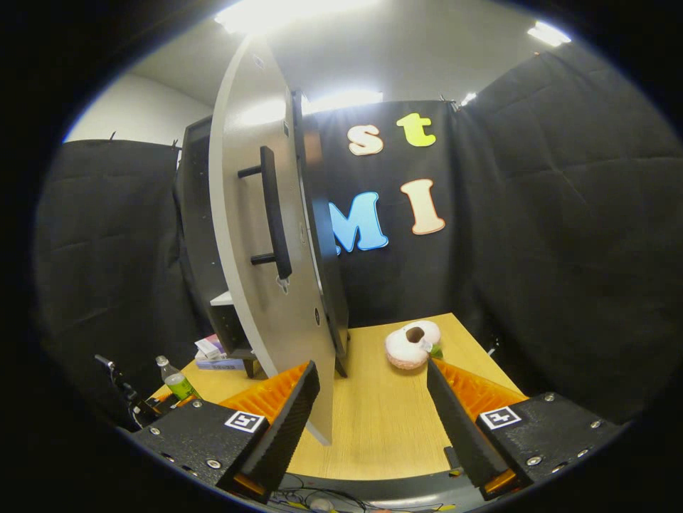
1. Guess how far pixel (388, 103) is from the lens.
Around 103 cm.
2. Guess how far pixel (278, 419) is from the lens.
Around 7 cm.
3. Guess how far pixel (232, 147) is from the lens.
Around 17 cm.
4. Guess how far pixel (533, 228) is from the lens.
Around 59 cm.
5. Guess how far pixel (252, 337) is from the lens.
Around 19 cm.
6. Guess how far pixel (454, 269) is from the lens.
Around 99 cm.
